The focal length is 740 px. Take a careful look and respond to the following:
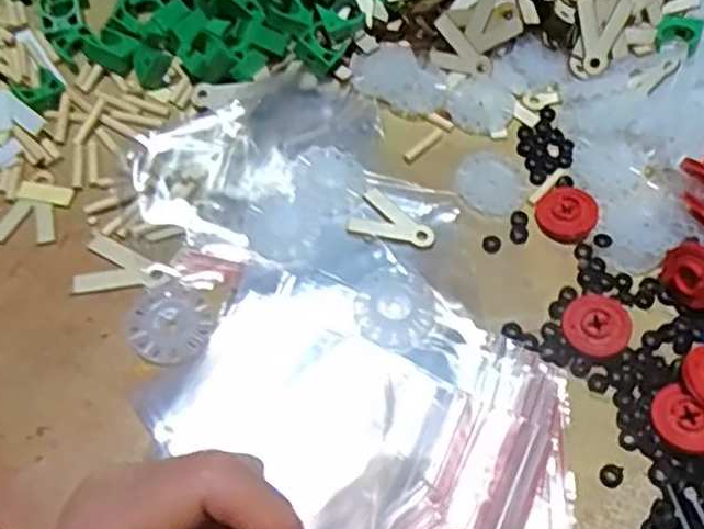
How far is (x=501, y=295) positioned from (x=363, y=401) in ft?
0.301

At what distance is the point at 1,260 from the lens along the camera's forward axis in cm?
37.9

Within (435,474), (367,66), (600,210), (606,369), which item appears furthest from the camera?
(367,66)

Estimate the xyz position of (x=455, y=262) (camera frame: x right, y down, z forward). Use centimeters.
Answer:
(5.4, -0.1, 38.7)

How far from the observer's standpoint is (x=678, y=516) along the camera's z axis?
31.8 centimetres

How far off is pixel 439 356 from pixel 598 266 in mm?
103

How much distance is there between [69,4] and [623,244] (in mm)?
356

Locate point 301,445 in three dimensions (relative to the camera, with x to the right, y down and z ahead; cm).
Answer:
(-2.2, 7.8, 32.8)

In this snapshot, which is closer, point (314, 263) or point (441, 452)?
point (441, 452)

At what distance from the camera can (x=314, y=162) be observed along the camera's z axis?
0.402 metres

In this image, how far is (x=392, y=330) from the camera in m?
0.358

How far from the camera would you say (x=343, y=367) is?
1.142 feet

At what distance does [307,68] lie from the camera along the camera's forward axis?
1.417ft

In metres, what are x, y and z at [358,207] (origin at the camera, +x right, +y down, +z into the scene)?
(0.003, -0.030, 0.396)

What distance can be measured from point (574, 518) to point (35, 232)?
293mm

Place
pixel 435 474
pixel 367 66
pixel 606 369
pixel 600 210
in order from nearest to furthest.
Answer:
pixel 435 474, pixel 606 369, pixel 600 210, pixel 367 66

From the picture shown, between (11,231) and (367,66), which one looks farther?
(367,66)

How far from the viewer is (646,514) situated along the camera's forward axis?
32.6cm

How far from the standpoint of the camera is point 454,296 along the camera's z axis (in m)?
0.374

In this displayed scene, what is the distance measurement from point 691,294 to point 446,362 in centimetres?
12.7

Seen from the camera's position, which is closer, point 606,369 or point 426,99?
point 606,369

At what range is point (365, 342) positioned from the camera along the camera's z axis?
35.5 centimetres
